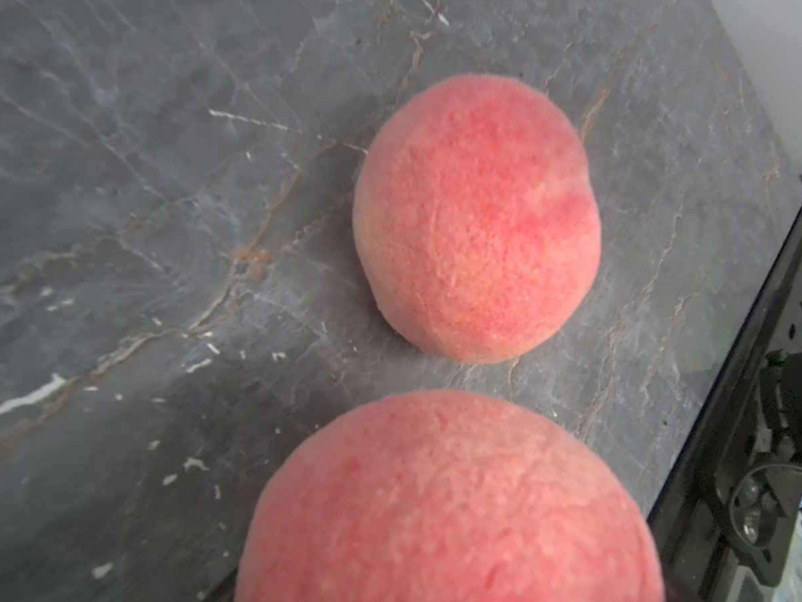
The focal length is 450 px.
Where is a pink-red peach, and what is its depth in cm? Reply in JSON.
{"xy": [478, 222], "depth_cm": 10.8}
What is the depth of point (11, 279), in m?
0.109
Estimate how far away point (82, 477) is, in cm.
10.8
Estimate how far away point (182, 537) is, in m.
0.115
